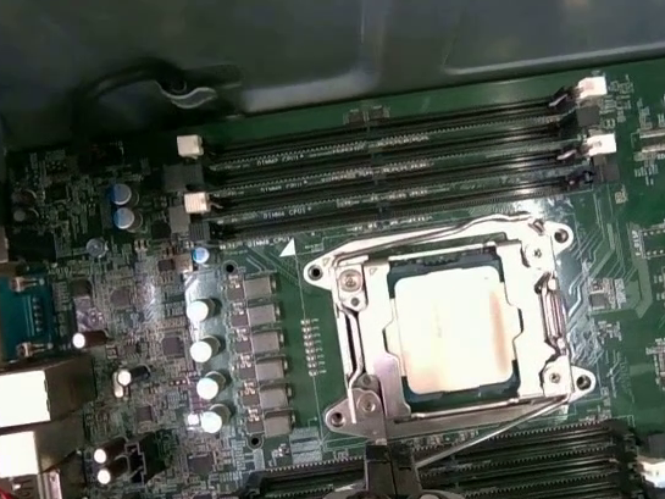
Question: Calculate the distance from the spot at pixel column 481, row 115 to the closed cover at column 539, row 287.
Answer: Approximately 6.8 centimetres.

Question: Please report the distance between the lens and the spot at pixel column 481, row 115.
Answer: Approximately 18.1 centimetres.

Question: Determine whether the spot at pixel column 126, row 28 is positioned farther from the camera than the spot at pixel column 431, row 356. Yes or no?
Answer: No.

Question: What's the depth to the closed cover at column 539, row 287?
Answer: Approximately 17.5 centimetres.

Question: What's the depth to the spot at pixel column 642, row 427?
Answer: Approximately 17.5 centimetres.

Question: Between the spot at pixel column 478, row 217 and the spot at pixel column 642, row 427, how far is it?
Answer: Approximately 10.2 centimetres.

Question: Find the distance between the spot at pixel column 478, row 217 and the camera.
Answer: Approximately 18.0 centimetres.

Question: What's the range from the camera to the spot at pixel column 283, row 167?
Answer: Approximately 18.3 centimetres.

